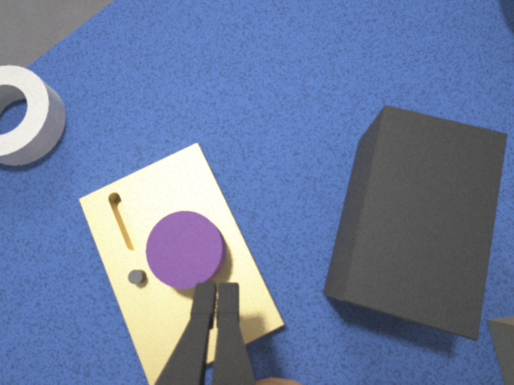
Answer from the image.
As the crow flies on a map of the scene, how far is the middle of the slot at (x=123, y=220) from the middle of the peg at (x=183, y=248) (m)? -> 0.042
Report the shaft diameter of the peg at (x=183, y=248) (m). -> 0.037
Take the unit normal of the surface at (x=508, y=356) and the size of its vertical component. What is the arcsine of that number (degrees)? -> 0
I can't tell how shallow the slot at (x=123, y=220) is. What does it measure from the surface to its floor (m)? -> 0.012
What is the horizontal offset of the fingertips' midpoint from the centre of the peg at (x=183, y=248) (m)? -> 0.027
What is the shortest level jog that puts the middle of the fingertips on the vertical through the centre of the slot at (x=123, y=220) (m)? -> 0.068
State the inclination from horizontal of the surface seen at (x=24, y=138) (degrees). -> 1
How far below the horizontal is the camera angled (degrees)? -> 78
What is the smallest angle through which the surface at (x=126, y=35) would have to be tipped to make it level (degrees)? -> 0
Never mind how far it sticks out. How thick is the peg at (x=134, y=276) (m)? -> 0.007
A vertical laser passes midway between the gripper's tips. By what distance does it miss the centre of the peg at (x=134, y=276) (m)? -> 0.048
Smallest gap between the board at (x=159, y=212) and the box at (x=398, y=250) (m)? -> 0.025
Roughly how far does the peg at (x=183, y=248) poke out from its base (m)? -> 0.023
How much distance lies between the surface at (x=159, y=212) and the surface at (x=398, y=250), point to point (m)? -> 0.121
